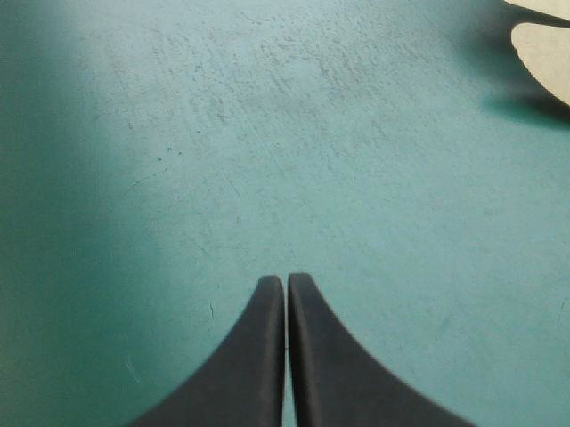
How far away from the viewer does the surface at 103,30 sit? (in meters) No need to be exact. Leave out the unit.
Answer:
0.46
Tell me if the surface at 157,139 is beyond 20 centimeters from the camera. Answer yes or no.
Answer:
Yes
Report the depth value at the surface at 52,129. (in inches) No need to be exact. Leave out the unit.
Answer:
15
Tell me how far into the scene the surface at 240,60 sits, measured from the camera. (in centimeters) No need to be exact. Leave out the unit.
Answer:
44
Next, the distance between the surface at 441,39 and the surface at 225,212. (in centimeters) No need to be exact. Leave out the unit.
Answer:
31
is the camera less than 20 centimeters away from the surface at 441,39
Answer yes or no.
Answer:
No
